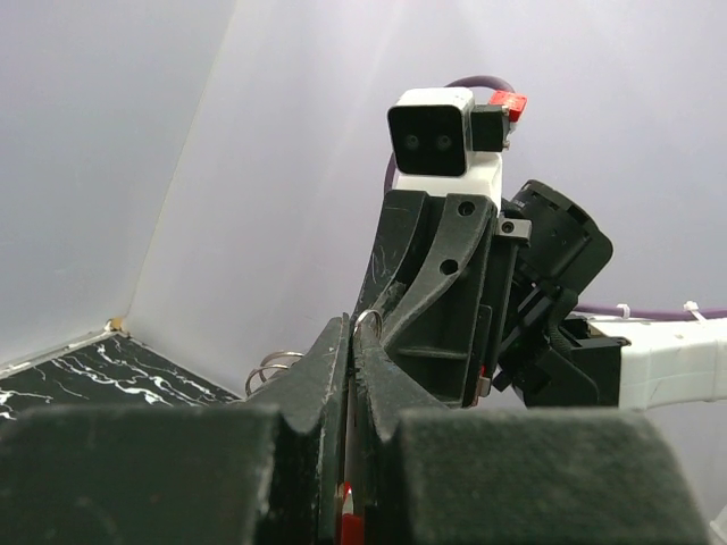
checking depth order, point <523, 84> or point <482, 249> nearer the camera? point <482, 249>
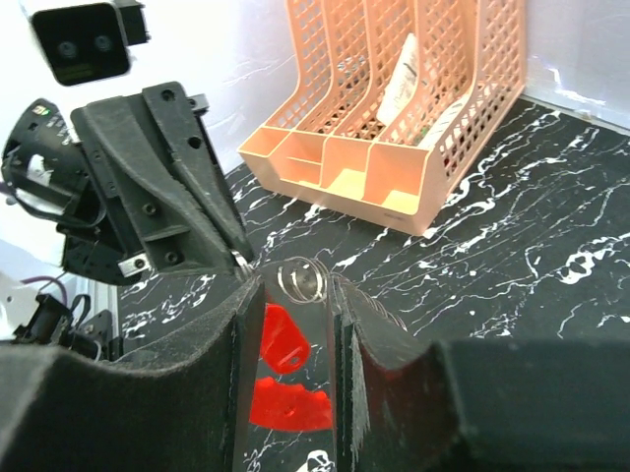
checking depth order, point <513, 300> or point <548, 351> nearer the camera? point <548, 351>
